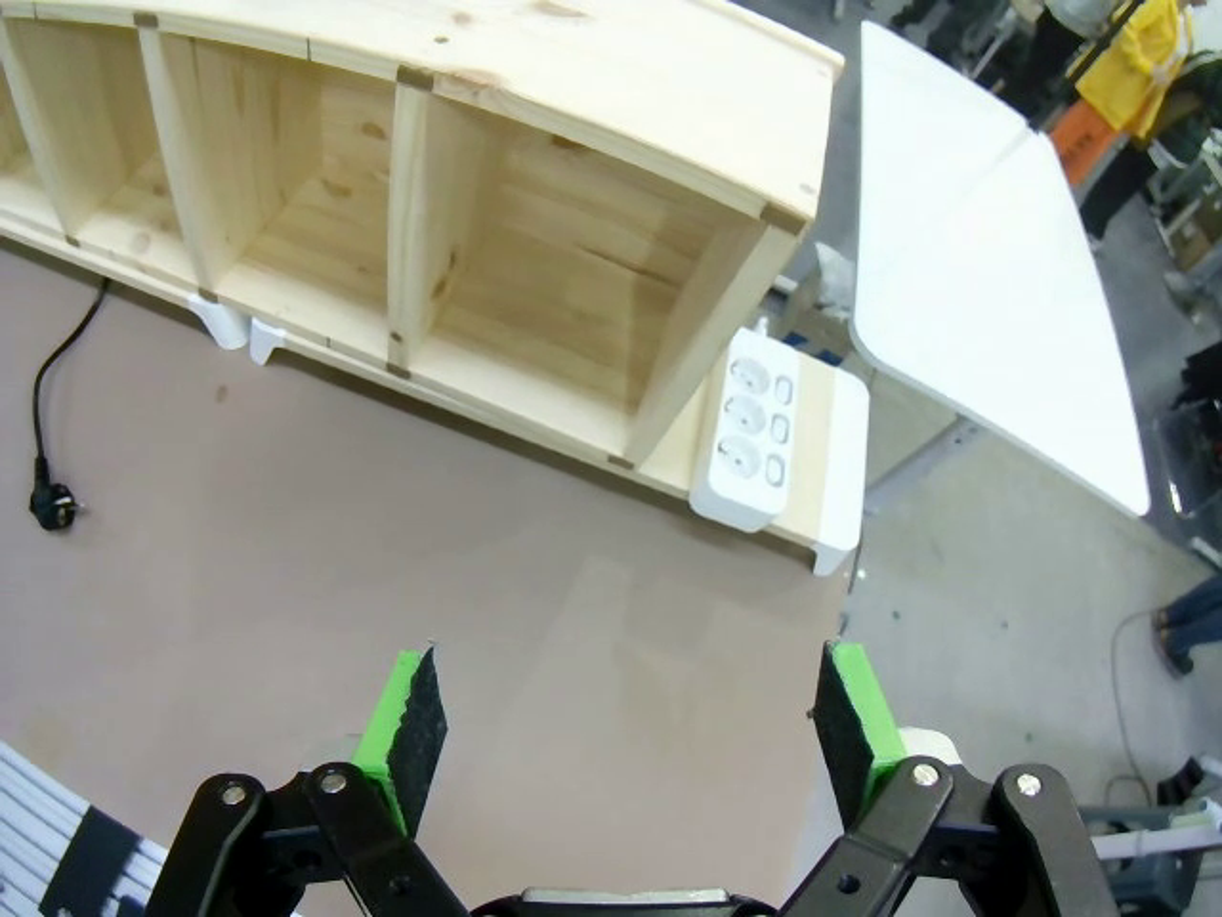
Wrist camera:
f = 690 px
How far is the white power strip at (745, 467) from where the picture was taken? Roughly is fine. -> around 54 cm
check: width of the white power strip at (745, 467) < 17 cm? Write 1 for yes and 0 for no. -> 1
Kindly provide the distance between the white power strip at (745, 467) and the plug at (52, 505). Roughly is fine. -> around 56 cm
